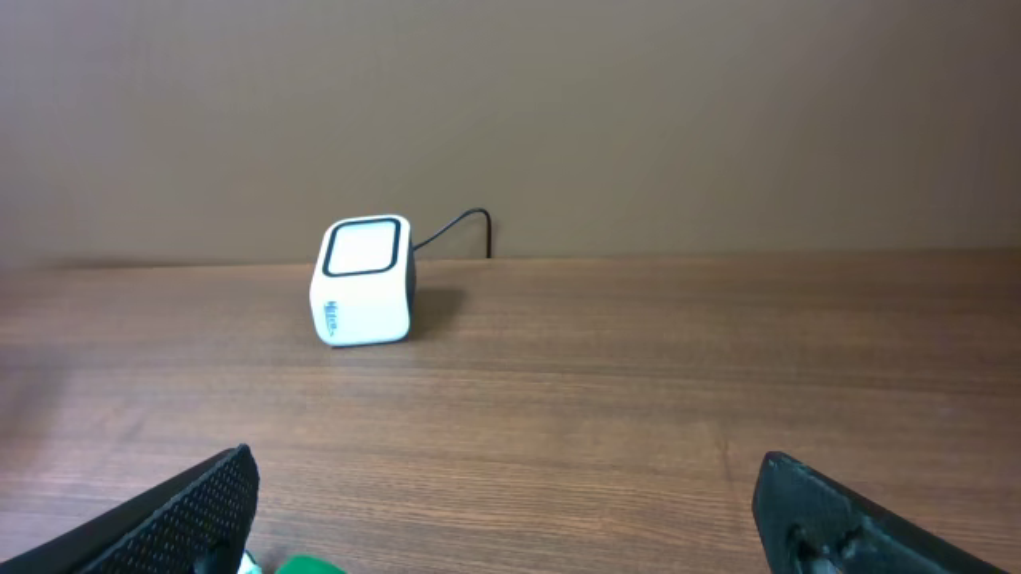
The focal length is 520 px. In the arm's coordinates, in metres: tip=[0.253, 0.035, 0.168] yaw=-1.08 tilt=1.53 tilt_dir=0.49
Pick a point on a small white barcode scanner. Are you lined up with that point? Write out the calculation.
Small white barcode scanner: at (362, 278)
Where the gripper would land if it went straight down: below the image
Offset right in the image ≈ -0.142 m
Offset up in the image ≈ 0.355 m
Image right, in the arm's axes = (cos(yaw), sin(yaw)) = (cos(-1.08), sin(-1.08)) = (0.471, -0.882)
Image up, in the arm's axes = (-sin(yaw), cos(yaw)) = (0.882, 0.471)
Move = offset right × image right + offset up × image up = -0.142 × (0.471, -0.882) + 0.355 × (0.882, 0.471) = (0.246, 0.292) m
Goal = tip + move = (0.253, 0.035) + (0.246, 0.292) = (0.499, 0.327) m
Length of the move = √(0.246² + 0.292²) = 0.382 m
Lined up (within 0.02 m)? 0.382 ≥ 0.02, so no
